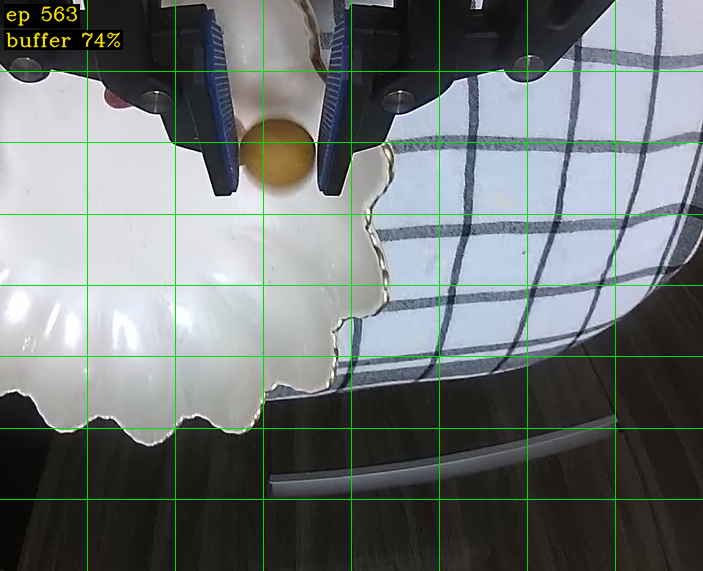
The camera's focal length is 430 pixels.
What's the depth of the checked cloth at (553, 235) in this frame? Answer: 251 millimetres.
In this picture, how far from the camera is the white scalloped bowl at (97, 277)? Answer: 226 millimetres.
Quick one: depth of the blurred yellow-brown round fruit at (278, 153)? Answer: 104 millimetres.
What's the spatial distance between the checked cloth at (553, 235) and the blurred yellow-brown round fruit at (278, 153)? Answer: 208 millimetres.
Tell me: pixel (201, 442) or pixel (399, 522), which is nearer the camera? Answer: Pixel (399, 522).
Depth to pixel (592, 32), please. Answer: 169 millimetres.
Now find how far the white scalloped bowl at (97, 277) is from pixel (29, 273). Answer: 48 millimetres.
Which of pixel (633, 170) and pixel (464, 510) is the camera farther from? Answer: Pixel (464, 510).
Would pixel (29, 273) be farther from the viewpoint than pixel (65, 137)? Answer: Yes.
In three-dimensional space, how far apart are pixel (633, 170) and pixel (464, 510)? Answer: 508 millimetres.
